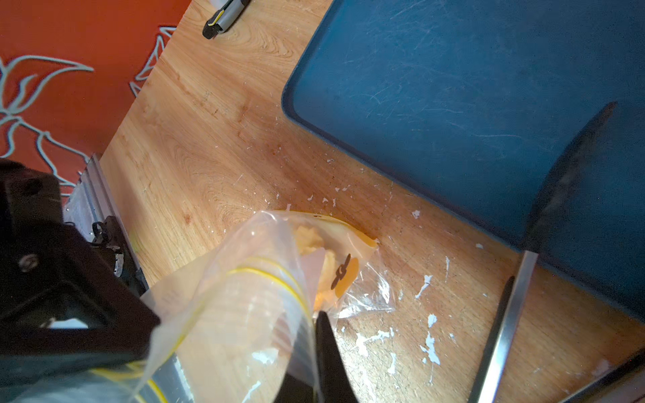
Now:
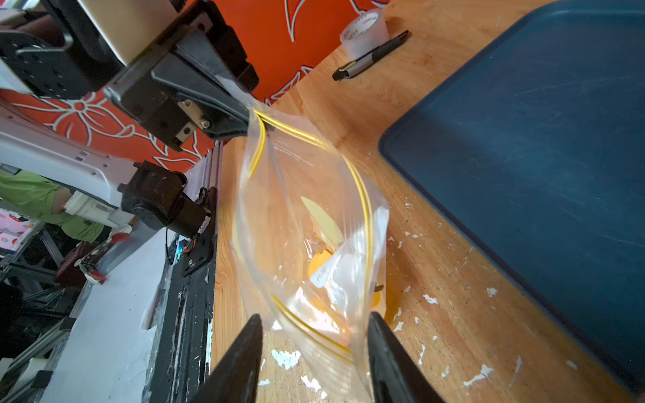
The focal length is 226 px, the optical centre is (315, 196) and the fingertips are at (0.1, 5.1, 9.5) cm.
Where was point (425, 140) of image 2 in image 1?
[325, 88]
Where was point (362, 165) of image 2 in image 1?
[273, 132]
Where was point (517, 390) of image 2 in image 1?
[451, 283]
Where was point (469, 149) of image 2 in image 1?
[366, 88]
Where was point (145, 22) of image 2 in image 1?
out of view
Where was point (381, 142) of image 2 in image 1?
[284, 103]
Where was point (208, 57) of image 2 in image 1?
out of view
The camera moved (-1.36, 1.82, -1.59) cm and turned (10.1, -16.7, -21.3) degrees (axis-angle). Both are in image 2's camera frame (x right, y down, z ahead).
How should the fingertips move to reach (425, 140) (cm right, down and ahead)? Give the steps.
Same point in image 1: (325, 88)
Lens distortion: small, but non-square pixels can throw off triangulation
Depth by eye ≈ 28.0 cm
Right of the camera ≈ 13.6 cm
Down from the camera ≈ -6.5 cm
Offset = (right, down, depth) - fingertips = (13.6, -6.5, 28.0) - (0.1, 5.1, 9.5) = (13.5, -11.6, 18.5) cm
Between the fingers? no
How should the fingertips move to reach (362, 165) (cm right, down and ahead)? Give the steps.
Same point in image 1: (273, 132)
Lens distortion: small, but non-square pixels can throw off triangulation
Depth by eye ≈ 32.1 cm
Right of the camera ≈ 6.7 cm
Down from the camera ≈ -4.2 cm
Offset = (right, down, depth) - fingertips = (6.7, -4.2, 32.1) - (0.1, 5.1, 9.5) = (6.6, -9.3, 22.6) cm
Between the fingers? no
